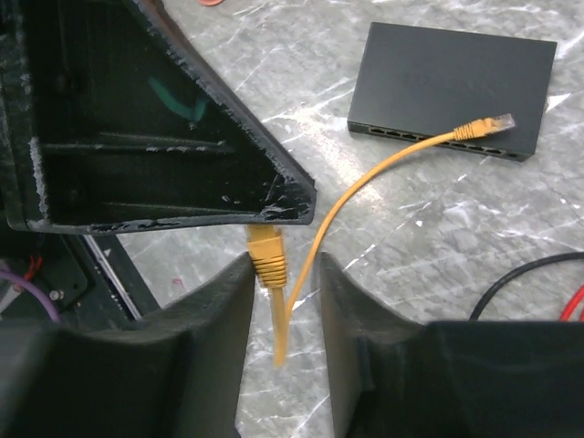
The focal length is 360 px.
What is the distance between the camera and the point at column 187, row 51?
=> 96 millimeters
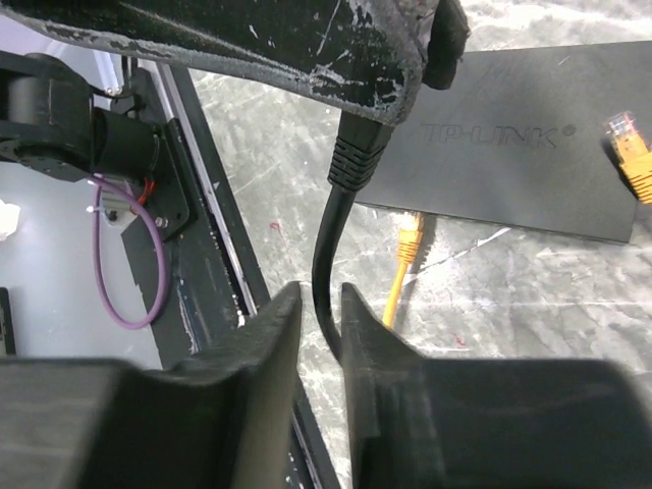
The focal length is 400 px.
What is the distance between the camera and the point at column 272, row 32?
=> 69 millimeters
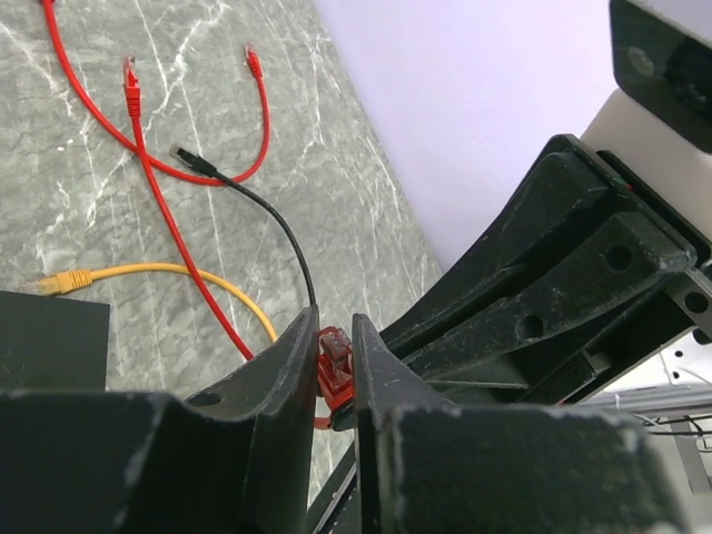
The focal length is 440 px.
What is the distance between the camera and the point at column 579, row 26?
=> 609 millimeters
